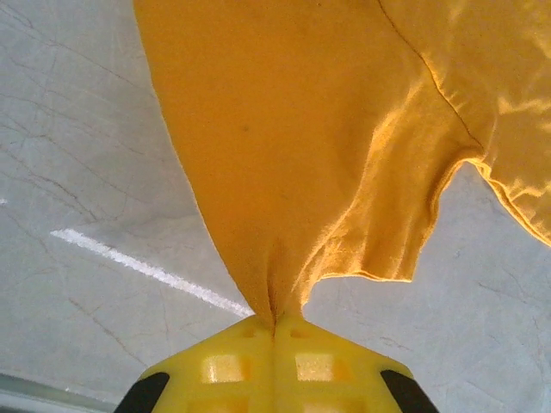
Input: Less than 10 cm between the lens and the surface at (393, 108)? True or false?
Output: false
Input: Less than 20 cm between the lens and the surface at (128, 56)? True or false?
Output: true
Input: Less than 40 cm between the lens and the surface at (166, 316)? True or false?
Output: true
